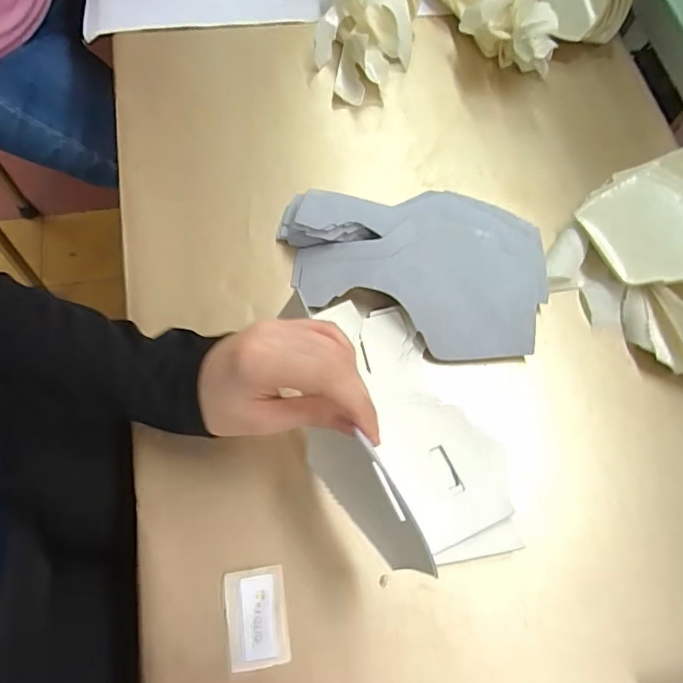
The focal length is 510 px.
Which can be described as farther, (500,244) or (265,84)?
(265,84)

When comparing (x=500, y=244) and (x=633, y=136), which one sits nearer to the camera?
(x=500, y=244)

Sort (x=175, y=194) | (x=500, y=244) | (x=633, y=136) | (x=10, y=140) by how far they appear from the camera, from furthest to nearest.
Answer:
(x=10, y=140)
(x=633, y=136)
(x=175, y=194)
(x=500, y=244)

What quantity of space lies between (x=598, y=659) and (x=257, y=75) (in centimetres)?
54.3

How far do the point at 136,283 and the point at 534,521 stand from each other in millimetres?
347

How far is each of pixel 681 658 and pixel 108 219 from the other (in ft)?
4.094

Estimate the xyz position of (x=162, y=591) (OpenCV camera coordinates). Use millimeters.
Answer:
(-113, 157, 321)

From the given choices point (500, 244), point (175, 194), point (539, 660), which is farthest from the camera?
point (175, 194)

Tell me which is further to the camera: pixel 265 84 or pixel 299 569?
pixel 265 84

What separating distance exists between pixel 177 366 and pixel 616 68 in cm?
51.9

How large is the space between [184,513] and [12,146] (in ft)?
1.916

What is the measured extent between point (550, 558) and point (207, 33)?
547 mm

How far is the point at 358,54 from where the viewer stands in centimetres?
47.0

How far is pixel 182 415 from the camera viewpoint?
0.986 feet

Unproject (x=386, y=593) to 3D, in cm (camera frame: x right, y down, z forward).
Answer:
(2.9, 16.2, 32.9)

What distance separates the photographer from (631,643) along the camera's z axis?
0.332 m

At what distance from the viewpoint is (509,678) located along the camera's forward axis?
12.59 inches

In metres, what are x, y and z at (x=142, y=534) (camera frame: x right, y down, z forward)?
(-0.131, 0.126, 0.333)

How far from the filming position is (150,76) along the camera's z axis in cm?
47.6

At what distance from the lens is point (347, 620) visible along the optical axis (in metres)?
0.323

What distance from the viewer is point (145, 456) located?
0.349 metres

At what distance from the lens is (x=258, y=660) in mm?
306

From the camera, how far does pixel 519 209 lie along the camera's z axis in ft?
1.479
